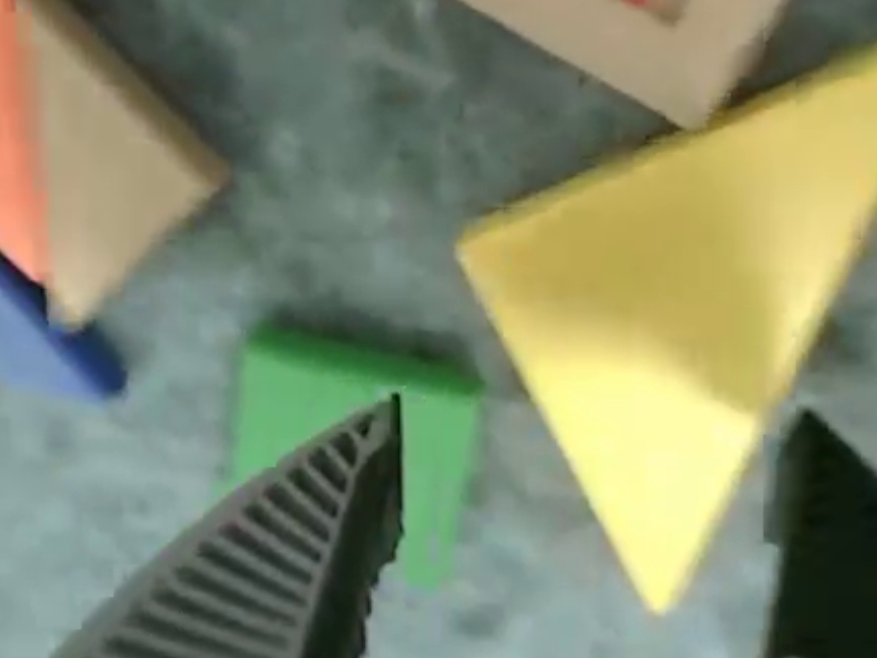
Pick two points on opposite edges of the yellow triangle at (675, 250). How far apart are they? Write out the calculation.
Actual size ≈ 4.1 cm
Endpoints: (557, 189), (820, 326)
Apparent size = sqrt((820 - 557)^2 + (326 - 189)^2) = 297 px
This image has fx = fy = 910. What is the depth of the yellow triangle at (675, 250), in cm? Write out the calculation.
Distance = focal length * actual size / apparent size = 910 * 4.1 / 297 = 12.6 cm
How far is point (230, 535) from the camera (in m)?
0.094
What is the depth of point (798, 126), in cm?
11.6
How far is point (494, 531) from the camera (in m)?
0.159
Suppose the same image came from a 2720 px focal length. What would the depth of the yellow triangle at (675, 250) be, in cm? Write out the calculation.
Distance = focal length * actual size / apparent size = 2720 * 4.1 / 297 = 37.5 cm
